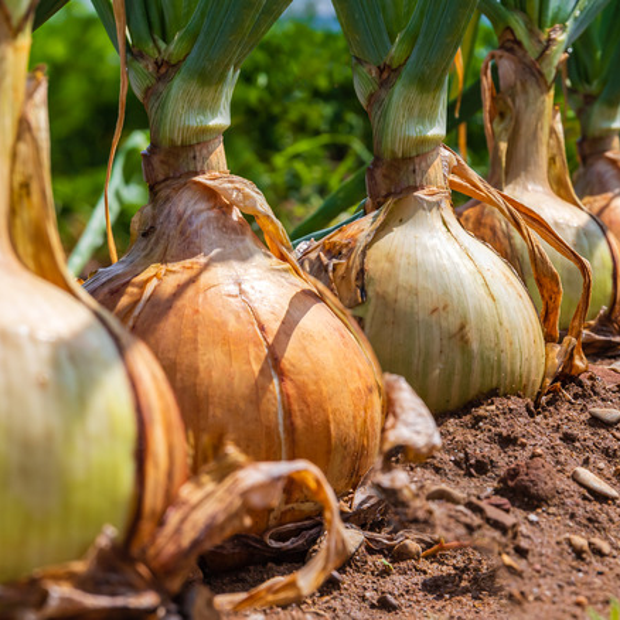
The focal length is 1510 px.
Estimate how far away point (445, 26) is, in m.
0.557
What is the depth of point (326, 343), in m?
0.505
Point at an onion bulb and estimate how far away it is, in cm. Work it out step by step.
Pixel: (244, 327)
Endpoints: (145, 160), (348, 489)
Size in pixels = √((348 - 145)² + (489 - 160)²) = 387 px
Physical size ≈ 12.8 cm
Distance from the camera = focal length · physical size / size in pixels = 1510 · 12.8 / 387 = 49.9 cm
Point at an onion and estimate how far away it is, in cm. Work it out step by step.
Pixel: (540, 183)
Endpoints: (500, 36), (588, 319)
Size in pixels = √((588 - 500)² + (319 - 36)²) = 296 px
Physical size ≈ 13.6 cm
Distance from the camera = focal length · physical size / size in pixels = 1510 · 13.6 / 296 = 69.4 cm
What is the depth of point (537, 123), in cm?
69.5
